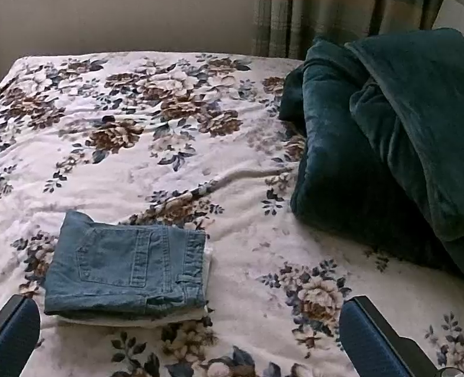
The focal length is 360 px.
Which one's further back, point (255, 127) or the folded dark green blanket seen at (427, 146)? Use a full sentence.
Of the pair point (255, 127) and the folded dark green blanket seen at (427, 146), the one farther out is point (255, 127).

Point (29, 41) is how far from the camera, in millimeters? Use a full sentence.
Point (29, 41) sits 1564 mm from the camera.

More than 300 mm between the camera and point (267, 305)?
yes

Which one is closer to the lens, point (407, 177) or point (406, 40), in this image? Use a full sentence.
Of point (407, 177) and point (406, 40), the lower depth value goes to point (407, 177).

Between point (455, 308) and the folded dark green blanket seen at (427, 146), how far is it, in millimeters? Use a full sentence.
The 3D distance between the folded dark green blanket seen at (427, 146) and point (455, 308) comes to 379 mm.

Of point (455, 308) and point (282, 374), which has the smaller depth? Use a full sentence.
Between point (455, 308) and point (282, 374), the one more in the foreground is point (282, 374).

